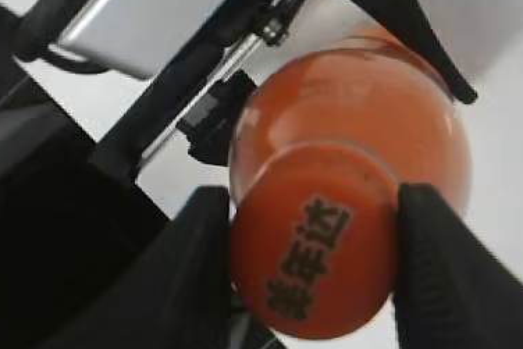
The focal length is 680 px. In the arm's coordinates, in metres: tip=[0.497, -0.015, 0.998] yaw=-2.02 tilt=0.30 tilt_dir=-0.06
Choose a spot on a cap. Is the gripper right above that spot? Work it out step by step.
Cap: pixel (308, 260)
Spot straight below the gripper: (316, 236)
Error right in the picture ≈ -0.001 m
Error up in the picture ≈ 0.000 m
Picture right, in the arm's axes = (cos(yaw), sin(yaw)) = (cos(-2.02), sin(-2.02)) = (-0.434, -0.901)
Picture up, in the arm's axes = (-sin(yaw), cos(yaw)) = (0.901, -0.434)
Move = error right × picture right + error up × picture up = -0.001 × (-0.434, -0.901) + 0.000 × (0.901, -0.434) = (0.000, 0.001) m
New position = tip + move = (0.497, -0.015) + (0.000, 0.001) = (0.497, -0.014) m
Length of the move = √(0.000² + 0.001²) = 0.001 m
Lined up (within 0.02 m)? 0.001 < 0.02, so yes
